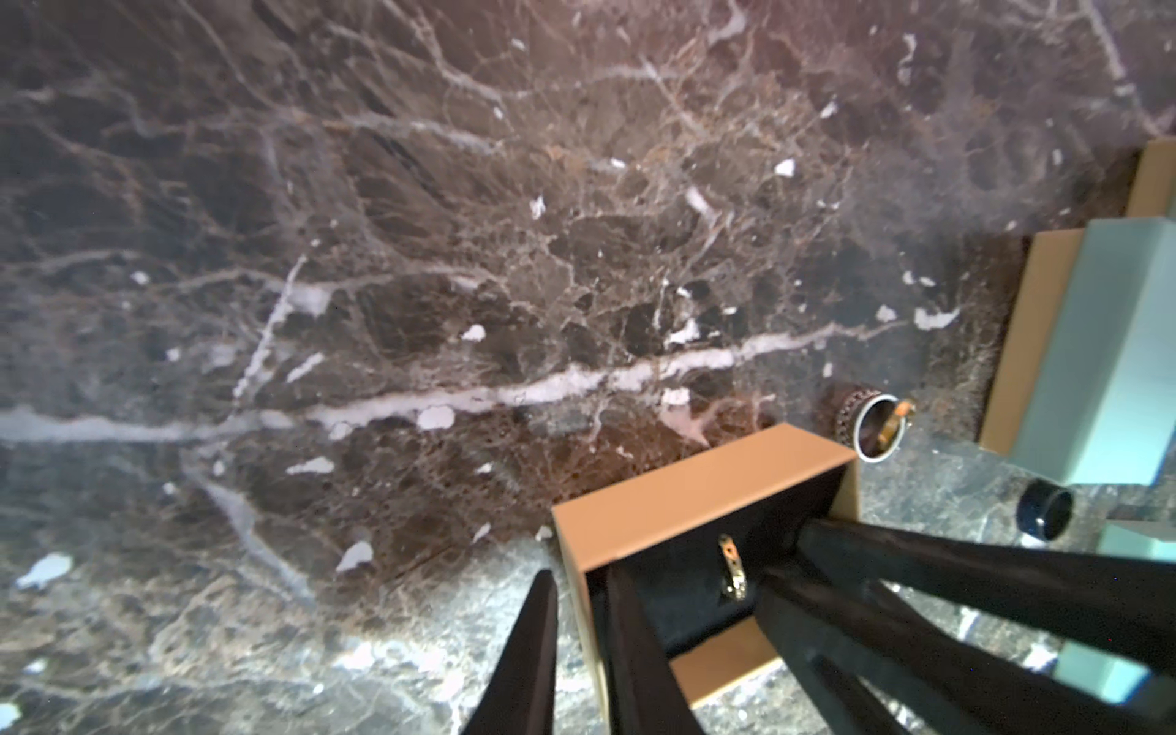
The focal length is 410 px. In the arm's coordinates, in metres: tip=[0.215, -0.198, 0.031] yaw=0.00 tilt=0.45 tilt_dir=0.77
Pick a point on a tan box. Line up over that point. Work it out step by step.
Tan box: pixel (778, 465)
Going straight down, the gripper lands at: (577, 590)
Offset right in the image ≈ 0.053 m
Offset up in the image ≈ 0.022 m
Image right, in the arm's axes = (cos(yaw), sin(yaw)) = (cos(0.00), sin(0.00)) = (1.000, 0.000)
Image up, in the arm's axes = (-sin(yaw), cos(yaw)) = (0.000, 1.000)
Move = offset right · image right + offset up · image up = 0.053 · (1.000, 0.000) + 0.022 · (0.000, 1.000) = (0.053, 0.022) m
New position = tip + move = (0.215, -0.198) + (0.053, 0.022) = (0.268, -0.176) m
Distance to move = √(0.053² + 0.022²) = 0.057 m
Already lined up (within 0.02 m)? 0.057 ≥ 0.02, so no
